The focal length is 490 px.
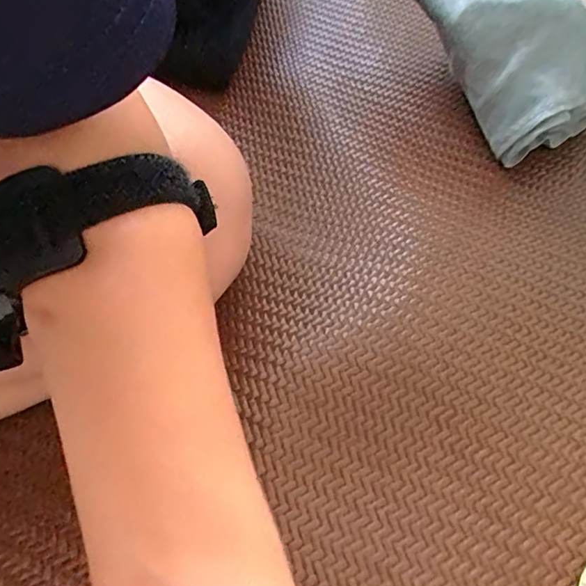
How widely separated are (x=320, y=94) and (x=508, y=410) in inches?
11.47

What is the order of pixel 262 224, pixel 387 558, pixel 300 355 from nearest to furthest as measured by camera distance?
1. pixel 387 558
2. pixel 300 355
3. pixel 262 224

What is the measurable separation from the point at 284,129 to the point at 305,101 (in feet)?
0.137

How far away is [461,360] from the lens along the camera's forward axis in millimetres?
280

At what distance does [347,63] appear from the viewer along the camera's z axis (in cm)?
43.9

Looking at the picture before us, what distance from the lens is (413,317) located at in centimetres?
28.7

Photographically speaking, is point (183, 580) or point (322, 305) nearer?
point (183, 580)

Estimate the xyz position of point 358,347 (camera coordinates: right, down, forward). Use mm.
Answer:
(38, 31, 276)

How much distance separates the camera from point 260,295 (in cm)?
30.8

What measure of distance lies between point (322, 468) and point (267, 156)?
0.232m

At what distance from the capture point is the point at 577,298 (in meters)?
0.316

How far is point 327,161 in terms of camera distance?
14.38 inches

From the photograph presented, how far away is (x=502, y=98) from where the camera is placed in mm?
364

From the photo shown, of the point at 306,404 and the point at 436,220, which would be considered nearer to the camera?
the point at 306,404

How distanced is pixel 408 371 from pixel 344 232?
10.9 cm

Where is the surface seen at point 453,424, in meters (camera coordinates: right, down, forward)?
(0.088, 0.072, 0.265)

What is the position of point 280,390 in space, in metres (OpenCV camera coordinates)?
(-0.006, 0.053, 0.260)

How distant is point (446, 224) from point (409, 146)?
8.8cm

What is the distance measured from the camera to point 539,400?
0.277 meters

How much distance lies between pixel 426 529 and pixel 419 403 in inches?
2.49

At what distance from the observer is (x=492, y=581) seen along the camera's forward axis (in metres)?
0.229

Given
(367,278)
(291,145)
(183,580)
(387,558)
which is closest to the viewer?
(183,580)

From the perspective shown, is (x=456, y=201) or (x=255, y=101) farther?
(x=255, y=101)
